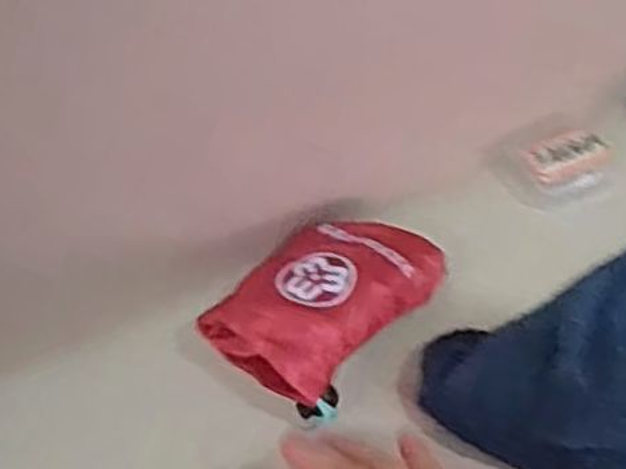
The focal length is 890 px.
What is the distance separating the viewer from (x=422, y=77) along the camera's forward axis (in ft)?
1.787

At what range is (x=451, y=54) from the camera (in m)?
0.548

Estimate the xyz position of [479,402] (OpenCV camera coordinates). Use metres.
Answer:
(0.083, 0.084, 0.445)

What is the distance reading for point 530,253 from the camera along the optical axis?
54.4cm

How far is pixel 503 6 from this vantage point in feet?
1.816

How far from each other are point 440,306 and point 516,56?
0.169 m

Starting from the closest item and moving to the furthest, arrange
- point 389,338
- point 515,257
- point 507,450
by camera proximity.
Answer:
1. point 507,450
2. point 389,338
3. point 515,257

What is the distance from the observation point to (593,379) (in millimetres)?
439

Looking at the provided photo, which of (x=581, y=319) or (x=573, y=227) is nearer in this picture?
(x=581, y=319)

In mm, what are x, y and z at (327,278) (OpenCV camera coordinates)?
(8, 23, 469)

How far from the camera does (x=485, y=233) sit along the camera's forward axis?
1.810ft

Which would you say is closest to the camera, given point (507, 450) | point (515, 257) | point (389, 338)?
point (507, 450)

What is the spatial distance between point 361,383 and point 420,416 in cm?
3.8

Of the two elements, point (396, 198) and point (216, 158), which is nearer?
point (216, 158)

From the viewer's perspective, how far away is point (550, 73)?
1.852ft

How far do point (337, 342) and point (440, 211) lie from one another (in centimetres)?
14.2

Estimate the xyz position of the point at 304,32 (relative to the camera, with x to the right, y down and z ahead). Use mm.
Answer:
(-5, -115, 507)

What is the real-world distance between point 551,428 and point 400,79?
22.6cm

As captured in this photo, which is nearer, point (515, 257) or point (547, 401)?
point (547, 401)

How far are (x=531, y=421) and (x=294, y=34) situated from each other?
247 millimetres

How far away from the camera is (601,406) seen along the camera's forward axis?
17.02 inches

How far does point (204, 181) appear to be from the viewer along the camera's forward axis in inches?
19.36

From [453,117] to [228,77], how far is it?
0.151 m
